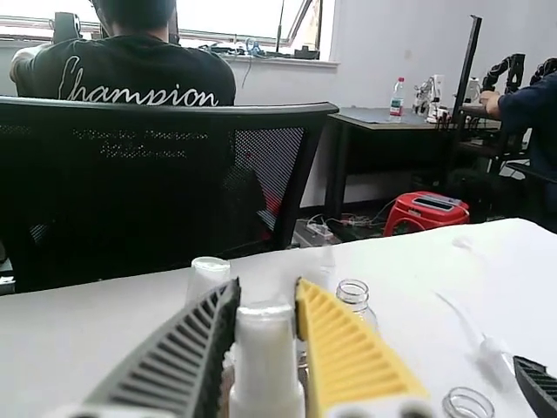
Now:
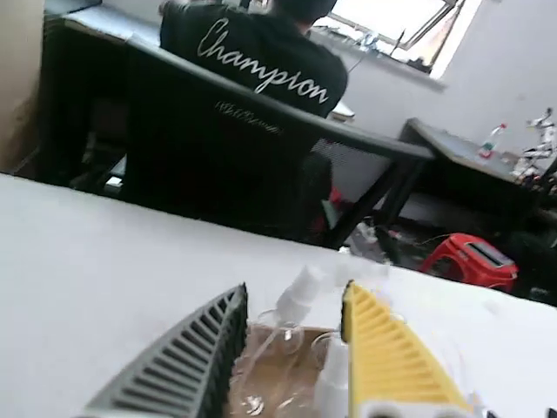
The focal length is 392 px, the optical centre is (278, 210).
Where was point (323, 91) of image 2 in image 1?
[211, 96]
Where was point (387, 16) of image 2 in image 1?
[259, 19]
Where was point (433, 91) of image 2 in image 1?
[327, 72]
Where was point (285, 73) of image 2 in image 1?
[163, 91]
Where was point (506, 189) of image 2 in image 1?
[427, 137]
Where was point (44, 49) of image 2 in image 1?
out of view
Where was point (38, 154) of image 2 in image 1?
out of view
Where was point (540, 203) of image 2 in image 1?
[460, 138]
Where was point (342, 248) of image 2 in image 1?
[293, 246]
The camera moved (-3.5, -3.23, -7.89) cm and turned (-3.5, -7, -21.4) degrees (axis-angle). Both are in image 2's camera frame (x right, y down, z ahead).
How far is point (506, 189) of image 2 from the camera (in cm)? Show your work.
In image 1: (427, 137)
Lens distortion: small
Without the rotation = (427, 137) rotated by (3.5, 7, 21.4) degrees = (508, 180)
Disparity in y = 180 - 189 = -9 px, too small to triangulate
Depth ≈ 203.5 cm
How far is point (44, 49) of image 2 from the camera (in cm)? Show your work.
In image 1: out of view, so can't triangulate
Depth ≈ 127.1 cm
